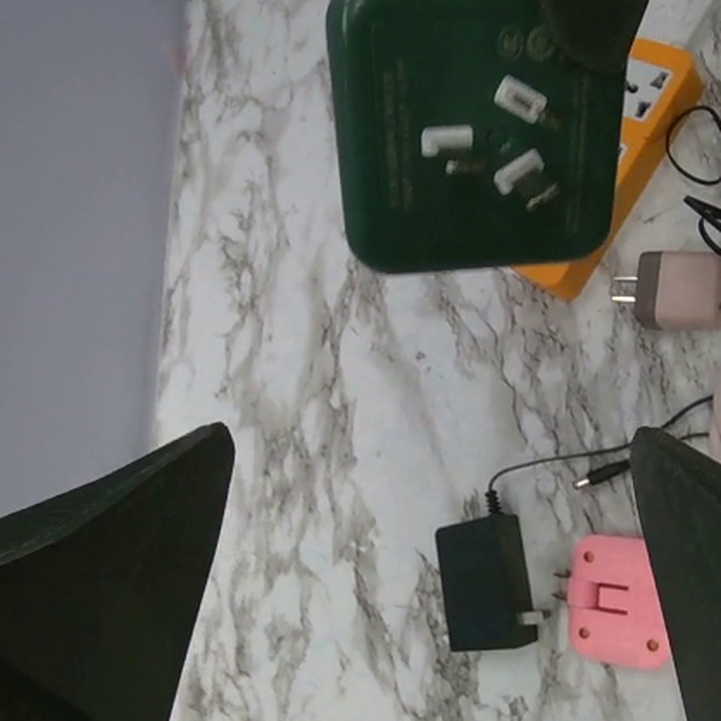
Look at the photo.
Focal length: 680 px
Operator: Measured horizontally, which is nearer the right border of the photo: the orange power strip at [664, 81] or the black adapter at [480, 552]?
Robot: the orange power strip
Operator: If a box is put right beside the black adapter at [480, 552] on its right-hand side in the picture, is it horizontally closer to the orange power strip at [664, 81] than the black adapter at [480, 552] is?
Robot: yes
